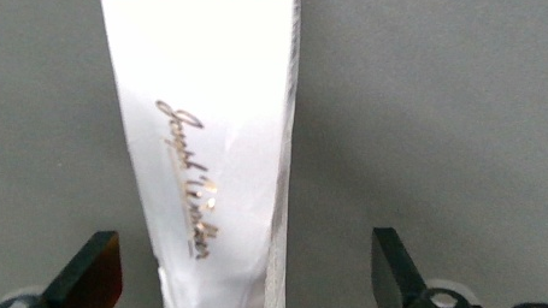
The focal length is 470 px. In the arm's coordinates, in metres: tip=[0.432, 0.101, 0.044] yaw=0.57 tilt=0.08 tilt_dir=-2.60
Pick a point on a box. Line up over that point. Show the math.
Box: at (204, 119)
Spot straight below the gripper: (257, 190)
Gap right in the picture ≈ 0.004 m
Gap up in the picture ≈ 0.058 m
Picture right, in the arm's axes = (cos(yaw), sin(yaw)) = (cos(0.57), sin(0.57)) = (0.842, 0.540)
Picture up, in the arm's axes = (-sin(yaw), cos(yaw)) = (-0.540, 0.842)
Move = gap right × picture right + gap up × picture up = 0.004 × (0.842, 0.540) + 0.058 × (-0.540, 0.842) = (-0.028, 0.051) m
Target = tip + move = (0.432, 0.101) + (-0.028, 0.051) = (0.404, 0.152) m
Length of the move = √((-0.028)² + 0.051²) = 0.058 m
Lined up to begin with (within 0.02 m)? 0.058 ≥ 0.02, so no
